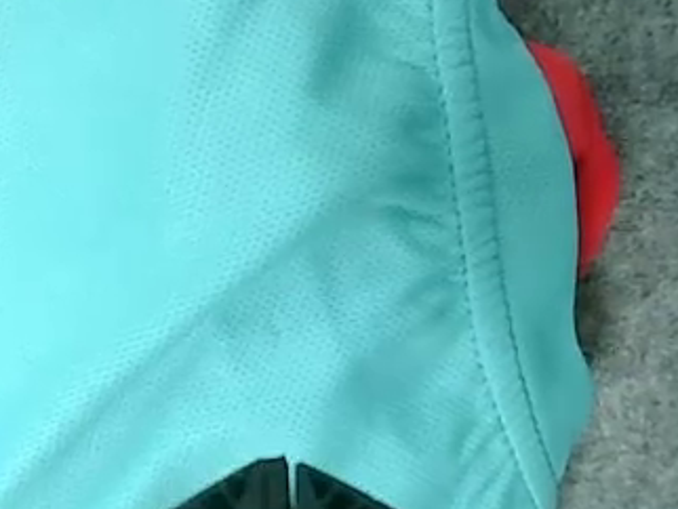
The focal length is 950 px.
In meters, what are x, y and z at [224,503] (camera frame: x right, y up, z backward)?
(-0.015, -0.032, -0.119)

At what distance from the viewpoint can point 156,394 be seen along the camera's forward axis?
0.589ft

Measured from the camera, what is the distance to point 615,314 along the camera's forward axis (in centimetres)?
23.3

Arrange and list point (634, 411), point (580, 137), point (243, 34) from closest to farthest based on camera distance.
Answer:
point (243, 34) → point (580, 137) → point (634, 411)

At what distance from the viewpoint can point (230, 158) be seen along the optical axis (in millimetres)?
175

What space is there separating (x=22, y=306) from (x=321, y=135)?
0.218 feet

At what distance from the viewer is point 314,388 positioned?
18.1 centimetres

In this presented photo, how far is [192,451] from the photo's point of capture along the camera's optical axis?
0.596 ft

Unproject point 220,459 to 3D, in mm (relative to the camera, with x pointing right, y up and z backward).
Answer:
(-23, -40, -182)

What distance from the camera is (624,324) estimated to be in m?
0.233

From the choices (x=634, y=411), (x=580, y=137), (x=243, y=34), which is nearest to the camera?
(x=243, y=34)

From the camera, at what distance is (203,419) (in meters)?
0.181

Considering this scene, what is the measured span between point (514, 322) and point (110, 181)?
3.28 inches

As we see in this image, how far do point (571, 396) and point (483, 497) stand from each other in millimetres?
29

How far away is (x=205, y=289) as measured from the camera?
176mm

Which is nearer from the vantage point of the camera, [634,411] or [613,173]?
[613,173]

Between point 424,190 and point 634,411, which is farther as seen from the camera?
point 634,411

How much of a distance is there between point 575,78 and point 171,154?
8.9 cm

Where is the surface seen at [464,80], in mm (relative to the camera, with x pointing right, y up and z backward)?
(24, 33, -185)

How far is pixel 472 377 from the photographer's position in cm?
18.9

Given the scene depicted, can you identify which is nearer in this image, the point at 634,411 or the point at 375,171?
the point at 375,171

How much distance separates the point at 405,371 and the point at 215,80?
0.214 ft

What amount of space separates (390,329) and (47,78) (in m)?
0.080
